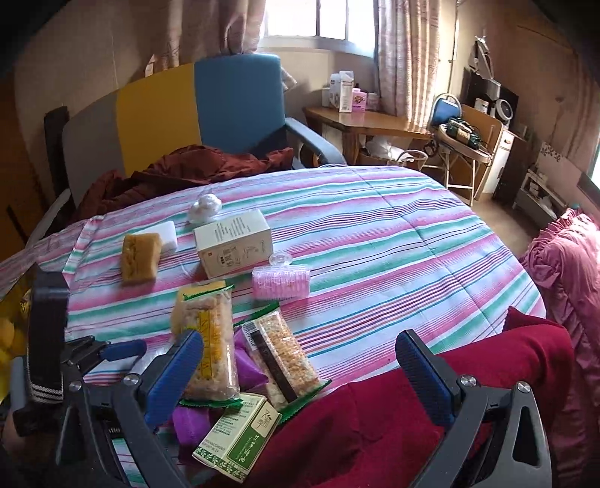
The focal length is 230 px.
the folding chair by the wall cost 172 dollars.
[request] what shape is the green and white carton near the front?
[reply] it's a rectangular box.
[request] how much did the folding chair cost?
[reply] 172 dollars
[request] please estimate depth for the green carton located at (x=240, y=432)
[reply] 5.0 inches.
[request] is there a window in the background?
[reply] yes, there's a window at the back of the room.
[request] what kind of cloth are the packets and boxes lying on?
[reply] a striped cloth
